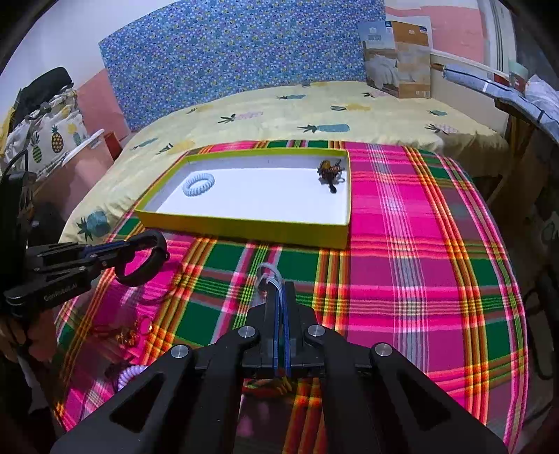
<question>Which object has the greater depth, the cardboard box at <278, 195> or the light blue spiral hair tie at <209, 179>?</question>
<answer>The light blue spiral hair tie.</answer>
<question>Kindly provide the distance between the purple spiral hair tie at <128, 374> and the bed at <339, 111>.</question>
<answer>94.0 centimetres.</answer>
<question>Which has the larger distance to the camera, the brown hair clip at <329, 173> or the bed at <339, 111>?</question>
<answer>The bed.</answer>
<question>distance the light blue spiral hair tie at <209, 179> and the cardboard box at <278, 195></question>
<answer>12.1 centimetres.</answer>
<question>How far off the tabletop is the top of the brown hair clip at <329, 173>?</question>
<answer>2.6 centimetres.</answer>
